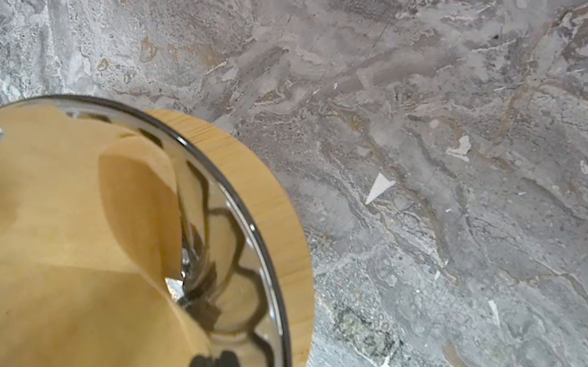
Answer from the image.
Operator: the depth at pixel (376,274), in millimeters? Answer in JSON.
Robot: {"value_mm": 267}
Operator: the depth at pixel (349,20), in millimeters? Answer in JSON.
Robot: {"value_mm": 268}
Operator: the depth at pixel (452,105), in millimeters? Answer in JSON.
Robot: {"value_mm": 265}
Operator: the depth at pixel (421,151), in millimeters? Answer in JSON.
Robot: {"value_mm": 266}
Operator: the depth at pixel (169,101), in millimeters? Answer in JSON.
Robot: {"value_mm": 271}
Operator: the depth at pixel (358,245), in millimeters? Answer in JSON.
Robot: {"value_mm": 267}
